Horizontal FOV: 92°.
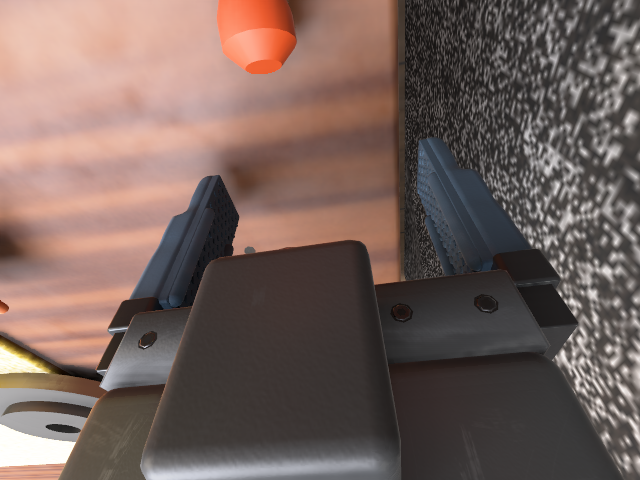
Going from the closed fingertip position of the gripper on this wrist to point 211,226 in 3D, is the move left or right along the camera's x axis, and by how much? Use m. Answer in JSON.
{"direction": "left", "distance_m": 0.047}

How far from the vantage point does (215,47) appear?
124mm

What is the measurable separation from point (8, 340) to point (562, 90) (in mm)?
522

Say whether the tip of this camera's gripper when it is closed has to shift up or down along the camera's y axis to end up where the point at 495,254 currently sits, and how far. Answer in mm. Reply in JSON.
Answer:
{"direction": "down", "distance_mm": 33}

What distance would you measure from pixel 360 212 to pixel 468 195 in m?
0.082

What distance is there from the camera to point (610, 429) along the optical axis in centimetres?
24.8

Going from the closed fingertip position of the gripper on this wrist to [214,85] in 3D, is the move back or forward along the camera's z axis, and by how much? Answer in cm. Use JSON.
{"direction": "back", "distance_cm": 2.2}

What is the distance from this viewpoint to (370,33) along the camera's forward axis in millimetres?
121

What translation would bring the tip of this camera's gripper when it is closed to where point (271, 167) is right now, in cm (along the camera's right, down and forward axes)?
(-2.6, -0.9, 0.6)

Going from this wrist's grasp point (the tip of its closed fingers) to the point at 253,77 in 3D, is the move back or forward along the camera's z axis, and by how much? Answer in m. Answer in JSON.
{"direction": "back", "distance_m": 0.024}

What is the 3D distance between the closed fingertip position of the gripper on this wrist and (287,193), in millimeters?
26

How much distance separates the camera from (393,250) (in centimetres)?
20.6

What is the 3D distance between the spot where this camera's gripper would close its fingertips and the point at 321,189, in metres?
0.016

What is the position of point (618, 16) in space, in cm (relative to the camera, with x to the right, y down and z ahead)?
(18.5, -13.9, 19.2)

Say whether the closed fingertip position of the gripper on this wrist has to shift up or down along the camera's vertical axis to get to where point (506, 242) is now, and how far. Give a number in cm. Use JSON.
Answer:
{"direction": "down", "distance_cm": 3.0}

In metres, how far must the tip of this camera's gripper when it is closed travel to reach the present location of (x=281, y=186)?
0.026

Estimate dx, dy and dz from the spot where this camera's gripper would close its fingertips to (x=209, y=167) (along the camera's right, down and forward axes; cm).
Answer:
(-5.8, -0.9, 0.6)

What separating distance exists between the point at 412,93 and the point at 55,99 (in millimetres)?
765

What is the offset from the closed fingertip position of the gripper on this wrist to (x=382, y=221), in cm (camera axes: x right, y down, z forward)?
(3.8, 1.8, 3.3)

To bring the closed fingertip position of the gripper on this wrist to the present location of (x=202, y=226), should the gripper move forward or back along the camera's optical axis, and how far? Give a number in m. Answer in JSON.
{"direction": "back", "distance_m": 0.032}
